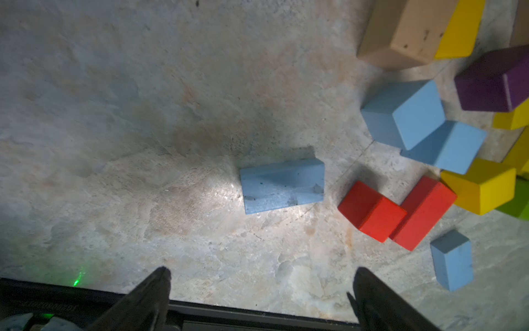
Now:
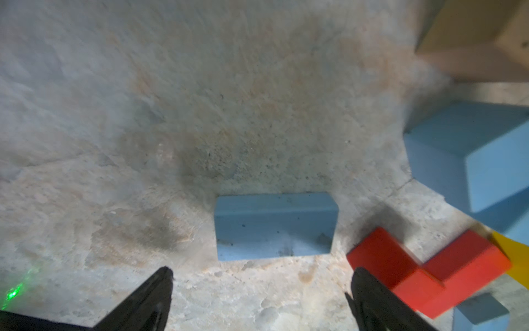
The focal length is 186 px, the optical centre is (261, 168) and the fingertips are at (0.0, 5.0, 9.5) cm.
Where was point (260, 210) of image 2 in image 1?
[271, 170]
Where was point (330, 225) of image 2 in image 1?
[320, 177]
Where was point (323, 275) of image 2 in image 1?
[323, 227]
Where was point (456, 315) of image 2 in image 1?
[433, 252]
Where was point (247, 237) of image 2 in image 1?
[264, 192]
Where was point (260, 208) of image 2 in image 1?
[271, 169]
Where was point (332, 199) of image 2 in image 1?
[319, 160]
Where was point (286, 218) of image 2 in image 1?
[289, 175]
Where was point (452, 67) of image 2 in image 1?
[379, 63]
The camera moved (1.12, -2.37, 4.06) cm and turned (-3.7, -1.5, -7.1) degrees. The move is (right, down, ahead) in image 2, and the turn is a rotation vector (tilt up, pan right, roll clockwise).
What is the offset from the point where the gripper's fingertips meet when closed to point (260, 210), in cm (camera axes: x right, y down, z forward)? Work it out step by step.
Match in image 1: (271, 170)
Lens distortion: small
Without the rotation = (271, 170) rotated by (3.7, 1.5, 7.1) degrees = (276, 160)
Shift in y = 160 − 210 = -50 px
Pixels from centre = 160 − 168 = -8 px
Depth = (focal length × move down − pixels from centre × move ahead) / shift = (186 × (-2.37) − (-8) × 4.06) / (-50) = (-440.82 − (-32.48)) / (-50) = -408.34 / (-50) = 8.2 cm
Right of the camera = (x − centre x) × depth / focal length = (260 − 261) × 8.2 / 186 = 0.0 cm
Down from the camera = (y − centre y) × depth / focal length = (210 − 168) × 8.2 / 186 = 1.9 cm
From the fingertips = (right, down, depth) − fingertips = (0.0, 1.9, 8.2) − (0.0, 5.0, 9.5) = (0.0, -3.1, -1.3) cm
Between the fingers? no
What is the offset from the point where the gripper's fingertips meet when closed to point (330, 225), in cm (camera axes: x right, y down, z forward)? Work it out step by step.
Match in image 1: (320, 177)
Lens distortion: small
Without the rotation = (320, 177) rotated by (3.7, 1.5, 7.1) degrees = (324, 173)
Shift in y = 173 − 225 = -52 px
Pixels from centre = 173 − 168 = 5 px
Depth = (focal length × move down − pixels from centre × move ahead) / shift = (186 × (-2.37) − 5 × 4.06) / (-52) = (-440.82 − 20.3) / (-52) = -461.12 / (-52) = 8.9 cm
Right of the camera = (x − centre x) × depth / focal length = (330 − 261) × 8.9 / 186 = 3.3 cm
Down from the camera = (y − centre y) × depth / focal length = (225 − 168) × 8.9 / 186 = 2.7 cm
From the fingertips = (right, down, depth) − fingertips = (3.3, 2.7, 8.9) − (0.0, 5.0, 9.5) = (3.3, -2.3, -0.6) cm
Between the fingers? no
